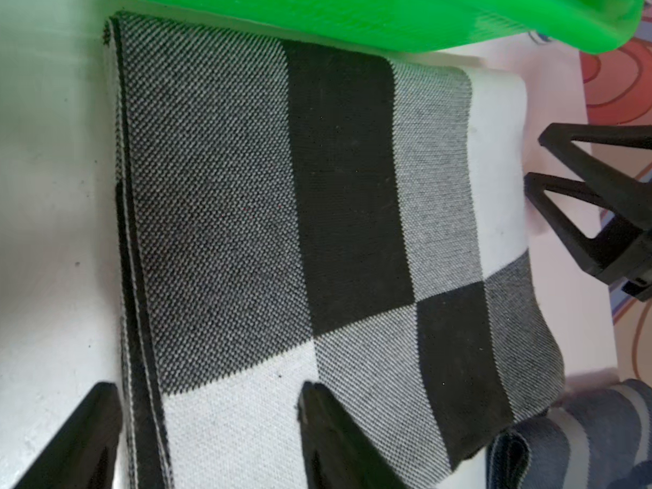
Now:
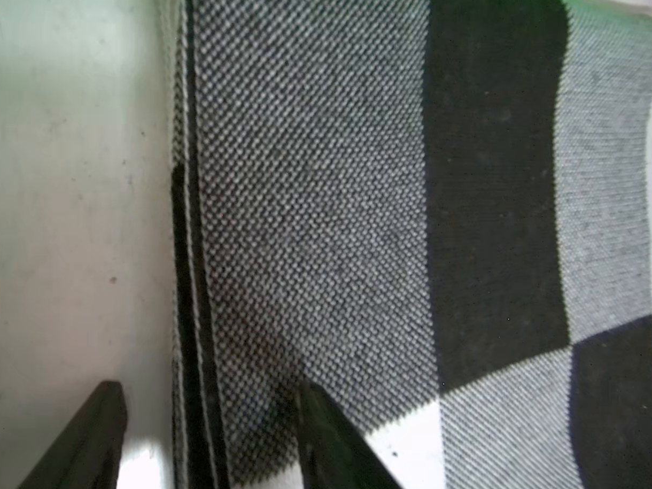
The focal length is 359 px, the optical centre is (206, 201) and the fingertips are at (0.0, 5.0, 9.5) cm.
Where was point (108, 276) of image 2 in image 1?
[73, 261]
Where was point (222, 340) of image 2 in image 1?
[151, 295]
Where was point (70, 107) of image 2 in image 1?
[43, 145]
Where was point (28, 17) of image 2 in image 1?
[14, 86]
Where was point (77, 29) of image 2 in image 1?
[48, 93]
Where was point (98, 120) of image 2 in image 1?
[63, 154]
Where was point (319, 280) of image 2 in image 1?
[220, 256]
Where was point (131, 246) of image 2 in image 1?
[89, 238]
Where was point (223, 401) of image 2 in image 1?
[153, 337]
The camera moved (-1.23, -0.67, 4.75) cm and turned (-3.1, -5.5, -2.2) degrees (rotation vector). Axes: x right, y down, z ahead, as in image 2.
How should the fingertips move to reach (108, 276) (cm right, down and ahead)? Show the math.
Same point in image 1: (73, 261)
Lens distortion: small
With the camera's turn undone = (73, 261) rotated by (3.1, 5.5, 2.2) degrees = (110, 235)
Disparity in y = 235 - 276 = -41 px
Pixels from centre = 235 - 201 = 34 px
Depth = (focal length · move down - pixels from centre · move ahead) / disparity = (359 · (-0.67) - 34 · 4.75) / (-41) = (-240.53 - 161.5) / (-41) = -402.03 / (-41) = 9.8 cm
Right of the camera ≈ -2.7 cm
Down from the camera ≈ 1.9 cm
Offset = (right, down, depth) - fingertips = (-2.7, 1.9, 9.8) - (0.0, 5.0, 9.5) = (-2.7, -3.1, 0.3) cm
Is that point where the fingertips would close? no
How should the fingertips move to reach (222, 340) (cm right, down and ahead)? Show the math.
Same point in image 1: (151, 295)
Lens distortion: small
With the camera's turn undone = (151, 295) rotated by (3.1, 5.5, 2.2) degrees = (183, 272)
Disparity in y = 272 - 340 = -68 px
Pixels from centre = 272 - 201 = 71 px
Depth = (focal length · move down - pixels from centre · move ahead) / disparity = (359 · (-0.67) - 71 · 4.75) / (-68) = (-240.53 - 337.25) / (-68) = -577.78 / (-68) = 8.5 cm
Right of the camera ≈ 0.4 cm
Down from the camera ≈ 3.1 cm
Offset = (right, down, depth) - fingertips = (0.4, 3.1, 8.5) - (0.0, 5.0, 9.5) = (0.4, -1.9, -1.0) cm
Is that point where the fingertips would close? no
